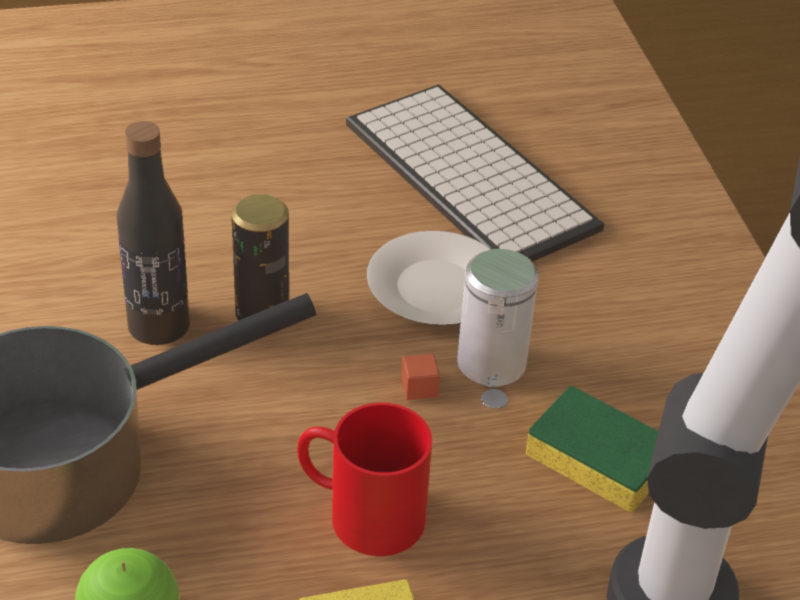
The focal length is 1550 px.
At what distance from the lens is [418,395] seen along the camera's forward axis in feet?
4.730

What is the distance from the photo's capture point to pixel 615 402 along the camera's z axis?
145.5 centimetres

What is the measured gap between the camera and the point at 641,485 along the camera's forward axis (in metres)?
1.337

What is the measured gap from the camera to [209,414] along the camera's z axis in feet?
4.661

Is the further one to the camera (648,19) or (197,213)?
(648,19)

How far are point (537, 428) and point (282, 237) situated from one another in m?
0.294

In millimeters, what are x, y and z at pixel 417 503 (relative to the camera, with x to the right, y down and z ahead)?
(15, 169, 1283)

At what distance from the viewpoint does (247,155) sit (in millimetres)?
1714

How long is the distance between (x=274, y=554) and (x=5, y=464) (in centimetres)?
25.7

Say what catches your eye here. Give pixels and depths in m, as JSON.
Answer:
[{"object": "cube", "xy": [420, 376], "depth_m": 1.427}, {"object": "mug", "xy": [370, 497], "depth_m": 1.258}]

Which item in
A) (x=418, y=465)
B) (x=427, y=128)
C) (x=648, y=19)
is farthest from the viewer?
(x=648, y=19)

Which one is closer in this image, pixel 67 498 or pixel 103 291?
pixel 67 498

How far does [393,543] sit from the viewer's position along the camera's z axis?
1.299 m

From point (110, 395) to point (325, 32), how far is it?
2.245 feet

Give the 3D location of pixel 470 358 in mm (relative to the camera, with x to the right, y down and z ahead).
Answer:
(66, 55, 1446)

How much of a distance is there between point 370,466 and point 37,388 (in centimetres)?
31.6

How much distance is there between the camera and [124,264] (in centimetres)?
143.2

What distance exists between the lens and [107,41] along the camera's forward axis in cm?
187.0
